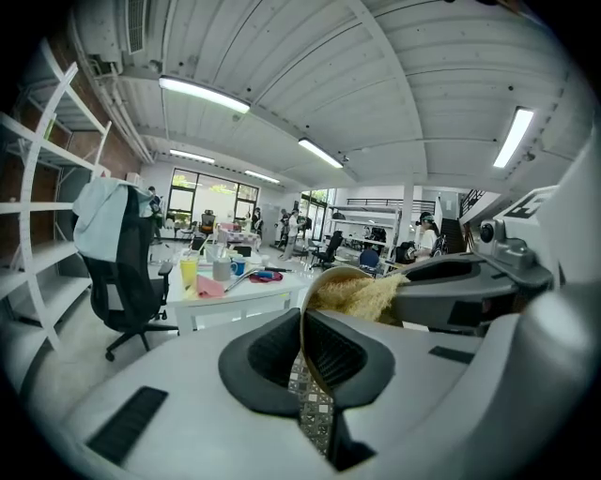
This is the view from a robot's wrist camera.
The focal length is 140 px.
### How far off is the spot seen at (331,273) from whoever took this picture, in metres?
0.13

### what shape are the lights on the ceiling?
they're long, thin rectangular strips.

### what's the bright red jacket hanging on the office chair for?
it's not red, it's pale blue

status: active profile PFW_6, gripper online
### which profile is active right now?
the active profile is PFW_6.

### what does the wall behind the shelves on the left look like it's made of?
it looks like it's made of brick.

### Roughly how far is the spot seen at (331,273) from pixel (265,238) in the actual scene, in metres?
5.44

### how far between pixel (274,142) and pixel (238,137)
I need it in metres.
0.83

